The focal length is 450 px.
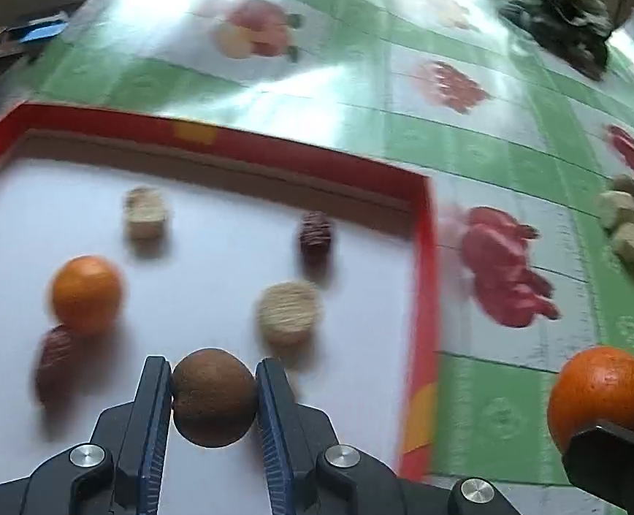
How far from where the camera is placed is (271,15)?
1.228 ft

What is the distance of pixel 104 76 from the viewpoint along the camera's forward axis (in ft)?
0.983

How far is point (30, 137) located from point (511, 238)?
0.324 m

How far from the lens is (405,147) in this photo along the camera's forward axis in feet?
1.018

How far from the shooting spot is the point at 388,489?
0.241 feet

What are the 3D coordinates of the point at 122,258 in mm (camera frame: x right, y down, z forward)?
(-95, 0, 206)

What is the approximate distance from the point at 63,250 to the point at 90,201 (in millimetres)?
37

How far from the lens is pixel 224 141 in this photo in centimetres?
25.0

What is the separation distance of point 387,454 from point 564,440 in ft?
0.275

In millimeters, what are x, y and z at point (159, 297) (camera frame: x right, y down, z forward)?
(-71, 18, 195)

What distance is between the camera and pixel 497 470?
17.7 cm

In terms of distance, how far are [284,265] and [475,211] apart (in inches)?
5.44

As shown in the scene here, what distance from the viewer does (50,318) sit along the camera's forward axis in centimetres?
17.7

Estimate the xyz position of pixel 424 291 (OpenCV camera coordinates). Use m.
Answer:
(0.051, 0.016, 0.207)

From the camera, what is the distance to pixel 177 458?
0.152m

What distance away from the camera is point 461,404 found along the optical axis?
195 mm

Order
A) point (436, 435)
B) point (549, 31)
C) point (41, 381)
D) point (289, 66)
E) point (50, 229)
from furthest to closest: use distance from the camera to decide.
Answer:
point (549, 31) → point (289, 66) → point (50, 229) → point (436, 435) → point (41, 381)

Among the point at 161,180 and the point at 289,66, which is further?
the point at 289,66

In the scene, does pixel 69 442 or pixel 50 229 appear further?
pixel 50 229

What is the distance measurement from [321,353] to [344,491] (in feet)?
0.388

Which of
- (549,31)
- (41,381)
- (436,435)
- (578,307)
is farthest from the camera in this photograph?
(549,31)

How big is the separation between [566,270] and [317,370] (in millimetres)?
183

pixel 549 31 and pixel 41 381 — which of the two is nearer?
pixel 41 381
